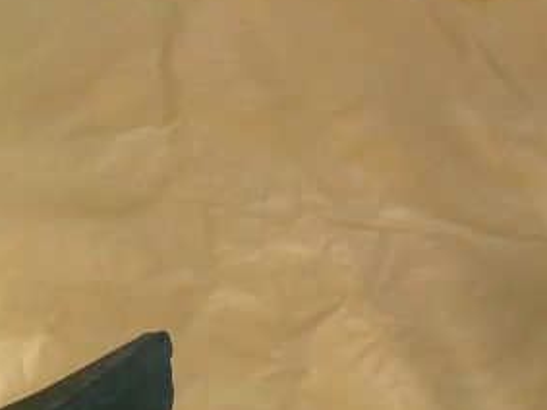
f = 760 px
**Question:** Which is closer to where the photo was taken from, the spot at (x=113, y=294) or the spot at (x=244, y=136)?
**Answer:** the spot at (x=113, y=294)

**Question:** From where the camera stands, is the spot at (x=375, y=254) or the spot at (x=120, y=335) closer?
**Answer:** the spot at (x=120, y=335)

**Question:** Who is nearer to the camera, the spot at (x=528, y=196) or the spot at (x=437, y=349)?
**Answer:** the spot at (x=437, y=349)

